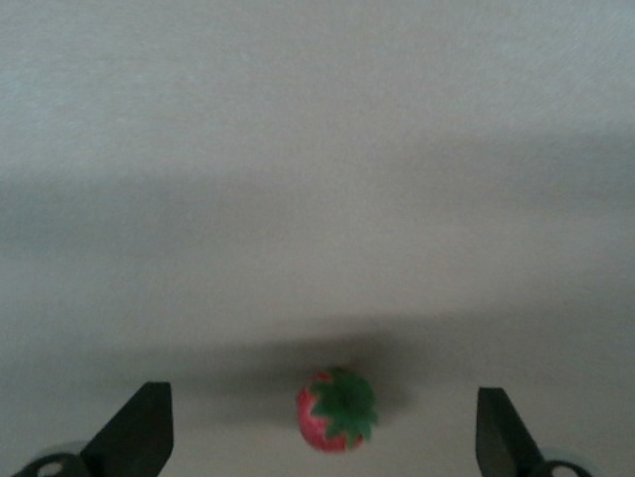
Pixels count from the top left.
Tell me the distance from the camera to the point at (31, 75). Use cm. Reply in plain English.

It's 20.9 cm away.

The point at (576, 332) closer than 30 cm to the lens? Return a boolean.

True

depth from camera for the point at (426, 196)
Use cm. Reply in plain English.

Around 20.5 cm.

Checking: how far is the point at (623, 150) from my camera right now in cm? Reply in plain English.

Close to 19.4 cm.

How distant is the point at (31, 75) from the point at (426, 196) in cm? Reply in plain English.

That's roughly 16.2 cm.

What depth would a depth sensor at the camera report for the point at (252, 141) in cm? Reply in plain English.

I'd estimate 20.6 cm.

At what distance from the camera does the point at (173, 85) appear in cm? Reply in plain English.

20.4 cm.

